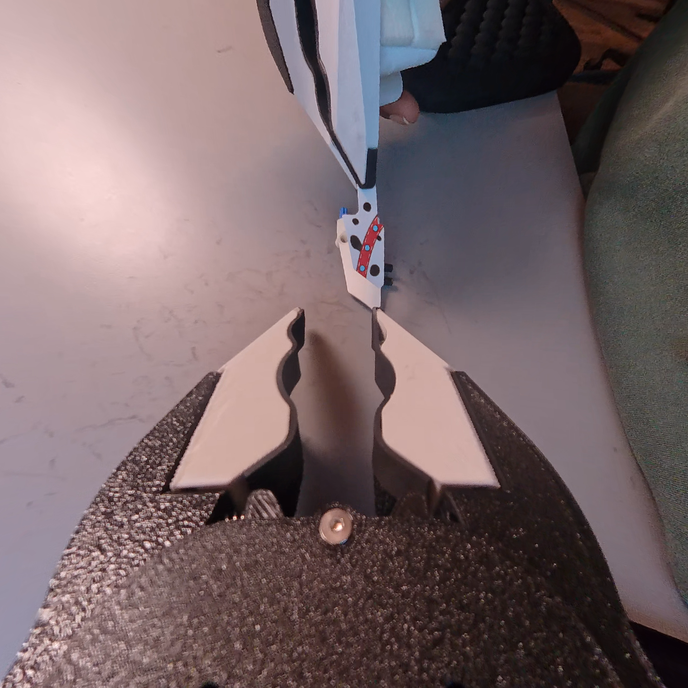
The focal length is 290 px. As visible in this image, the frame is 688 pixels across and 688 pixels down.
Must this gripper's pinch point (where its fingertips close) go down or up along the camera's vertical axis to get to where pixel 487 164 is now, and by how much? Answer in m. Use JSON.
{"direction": "up", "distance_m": 0.118}

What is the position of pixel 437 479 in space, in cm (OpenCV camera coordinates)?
(2.1, 3.0, 6.4)

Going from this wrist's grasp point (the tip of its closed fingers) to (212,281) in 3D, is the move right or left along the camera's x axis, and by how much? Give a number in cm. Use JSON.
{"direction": "left", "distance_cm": 7.3}

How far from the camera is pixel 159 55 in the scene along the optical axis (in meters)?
0.20

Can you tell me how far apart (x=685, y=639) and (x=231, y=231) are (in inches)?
12.55

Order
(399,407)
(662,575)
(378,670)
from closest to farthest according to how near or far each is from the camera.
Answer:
1. (378,670)
2. (399,407)
3. (662,575)

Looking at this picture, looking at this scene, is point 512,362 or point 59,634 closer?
point 59,634

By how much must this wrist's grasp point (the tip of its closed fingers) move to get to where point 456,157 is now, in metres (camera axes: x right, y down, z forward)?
(0.082, -0.122, 0.058)

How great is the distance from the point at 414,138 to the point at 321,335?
166 mm

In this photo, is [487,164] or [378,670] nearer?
[378,670]

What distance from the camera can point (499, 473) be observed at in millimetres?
65

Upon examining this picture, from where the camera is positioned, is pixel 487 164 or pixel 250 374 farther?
pixel 487 164

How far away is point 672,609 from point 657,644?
25mm

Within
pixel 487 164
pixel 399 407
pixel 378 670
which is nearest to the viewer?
pixel 378 670

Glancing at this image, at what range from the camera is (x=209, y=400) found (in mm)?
84

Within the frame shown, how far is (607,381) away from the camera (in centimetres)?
17.8

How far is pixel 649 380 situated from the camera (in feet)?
0.53

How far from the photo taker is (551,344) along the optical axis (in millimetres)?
179

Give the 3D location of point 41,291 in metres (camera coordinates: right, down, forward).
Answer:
(-0.154, -0.026, 0.147)

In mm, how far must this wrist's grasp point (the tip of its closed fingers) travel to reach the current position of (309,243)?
56

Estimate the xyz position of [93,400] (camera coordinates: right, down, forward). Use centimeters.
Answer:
(-11.9, 2.7, 13.7)

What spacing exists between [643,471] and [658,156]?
175 mm

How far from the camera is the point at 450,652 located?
1.54 inches

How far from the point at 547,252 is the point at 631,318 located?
0.06m

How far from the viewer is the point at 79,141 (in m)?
0.17

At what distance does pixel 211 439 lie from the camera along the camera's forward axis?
0.237ft

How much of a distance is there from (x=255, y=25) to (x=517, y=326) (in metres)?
0.29
